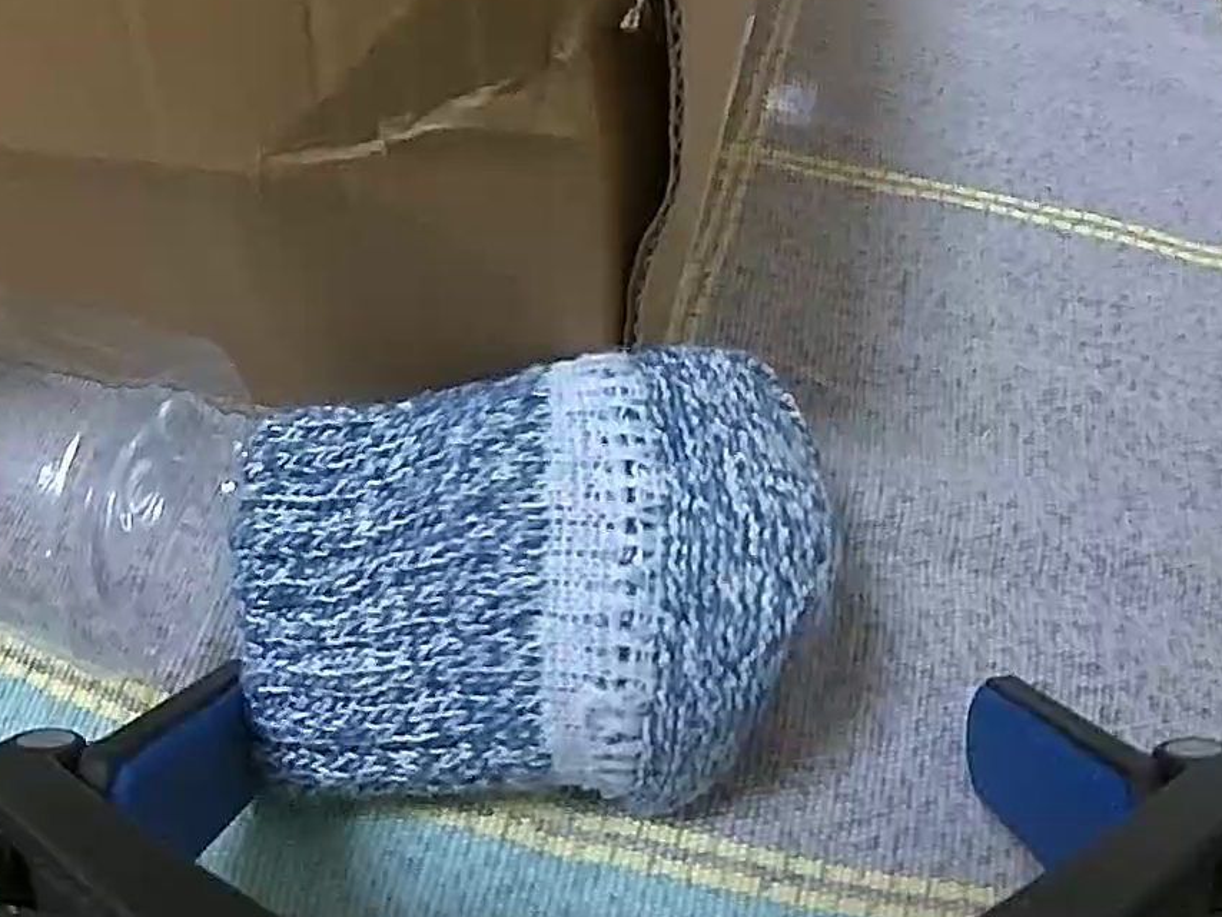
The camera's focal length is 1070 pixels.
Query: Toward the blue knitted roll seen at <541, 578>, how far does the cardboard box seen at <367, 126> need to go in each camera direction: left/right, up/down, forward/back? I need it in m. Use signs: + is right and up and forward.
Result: (0.020, -0.052, 0.005)
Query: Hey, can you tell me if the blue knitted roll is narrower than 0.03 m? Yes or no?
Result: no
